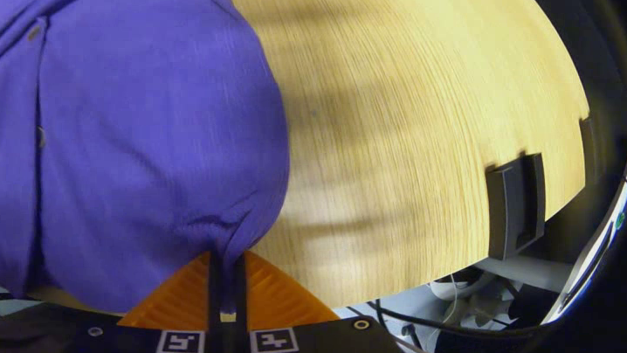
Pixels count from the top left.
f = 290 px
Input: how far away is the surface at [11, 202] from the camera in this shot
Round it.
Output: 5 in
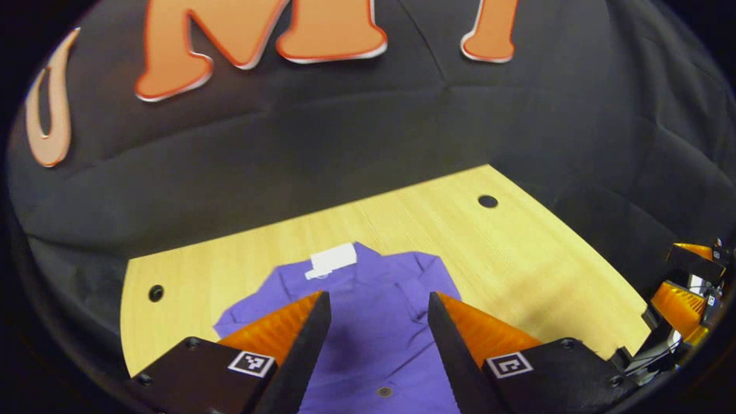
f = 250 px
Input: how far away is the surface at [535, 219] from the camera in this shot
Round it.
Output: 22 in
